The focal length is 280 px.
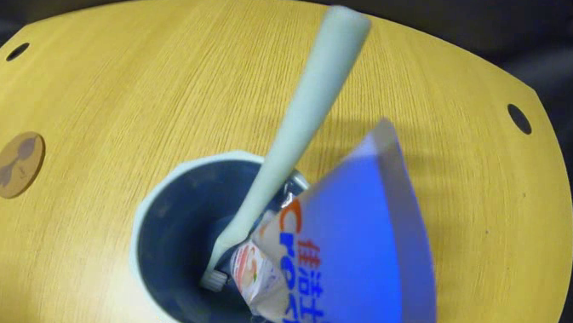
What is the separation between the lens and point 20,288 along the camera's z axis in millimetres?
128

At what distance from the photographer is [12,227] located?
154 millimetres

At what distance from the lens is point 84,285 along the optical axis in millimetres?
147

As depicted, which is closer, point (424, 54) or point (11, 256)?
point (11, 256)

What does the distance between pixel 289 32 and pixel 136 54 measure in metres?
0.188

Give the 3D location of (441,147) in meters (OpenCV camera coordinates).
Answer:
(0.161, -0.021, 0.249)

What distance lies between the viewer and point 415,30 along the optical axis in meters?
0.364

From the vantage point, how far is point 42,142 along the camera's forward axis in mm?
202

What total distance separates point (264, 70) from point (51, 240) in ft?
0.904

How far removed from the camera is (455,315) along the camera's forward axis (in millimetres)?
172

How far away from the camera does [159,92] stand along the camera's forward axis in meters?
0.244

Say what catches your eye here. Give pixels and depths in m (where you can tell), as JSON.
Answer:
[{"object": "cup", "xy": [157, 240]}, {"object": "round coaster", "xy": [18, 164], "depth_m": 0.184}, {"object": "wooden desktop", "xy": [102, 96], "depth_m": 0.237}]

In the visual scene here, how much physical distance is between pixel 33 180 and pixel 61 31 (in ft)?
1.174

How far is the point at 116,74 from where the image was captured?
0.834 feet

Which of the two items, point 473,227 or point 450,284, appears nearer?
point 450,284

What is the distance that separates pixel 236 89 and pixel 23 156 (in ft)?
0.802

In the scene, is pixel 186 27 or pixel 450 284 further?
pixel 186 27

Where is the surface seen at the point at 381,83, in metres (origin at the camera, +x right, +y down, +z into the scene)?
(0.107, -0.100, 0.280)
